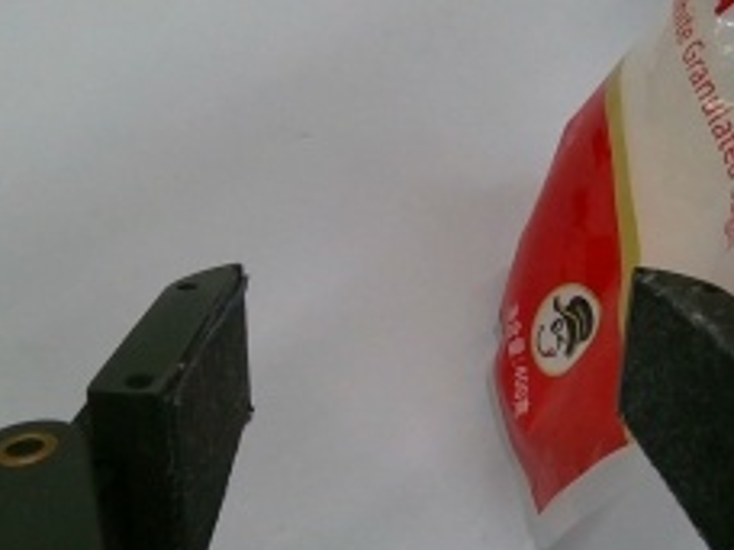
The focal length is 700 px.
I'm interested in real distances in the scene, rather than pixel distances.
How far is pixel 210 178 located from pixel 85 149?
0.04 meters

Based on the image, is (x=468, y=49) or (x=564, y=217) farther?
(x=468, y=49)

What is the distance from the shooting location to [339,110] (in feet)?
0.82

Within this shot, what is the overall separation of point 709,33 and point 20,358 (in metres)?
0.18

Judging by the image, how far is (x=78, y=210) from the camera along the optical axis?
21.1 centimetres

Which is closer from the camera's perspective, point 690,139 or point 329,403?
point 690,139

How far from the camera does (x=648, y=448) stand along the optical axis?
0.10 metres

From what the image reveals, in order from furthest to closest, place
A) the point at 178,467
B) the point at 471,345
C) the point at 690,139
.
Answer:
the point at 471,345 → the point at 690,139 → the point at 178,467

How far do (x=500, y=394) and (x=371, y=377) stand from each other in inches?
1.40

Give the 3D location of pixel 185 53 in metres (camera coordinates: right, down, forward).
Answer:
(-0.065, -0.079, 0.254)

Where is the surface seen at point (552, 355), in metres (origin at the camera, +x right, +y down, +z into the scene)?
(0.044, 0.019, 0.166)

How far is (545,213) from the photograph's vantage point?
0.602ft

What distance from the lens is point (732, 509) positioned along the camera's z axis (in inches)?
3.01

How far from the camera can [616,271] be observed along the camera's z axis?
6.09 inches

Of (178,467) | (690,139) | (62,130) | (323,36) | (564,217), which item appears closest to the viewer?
(178,467)

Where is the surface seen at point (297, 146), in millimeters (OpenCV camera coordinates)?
(-23, -43, 237)

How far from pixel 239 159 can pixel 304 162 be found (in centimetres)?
2.1

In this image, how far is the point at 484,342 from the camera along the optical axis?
8.09 inches

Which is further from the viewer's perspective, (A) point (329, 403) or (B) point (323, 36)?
(B) point (323, 36)

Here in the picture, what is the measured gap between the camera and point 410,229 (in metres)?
0.23

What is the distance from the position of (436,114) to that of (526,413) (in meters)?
0.13

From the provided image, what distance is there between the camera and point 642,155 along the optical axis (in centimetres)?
15.5

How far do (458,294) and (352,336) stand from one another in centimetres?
3.7
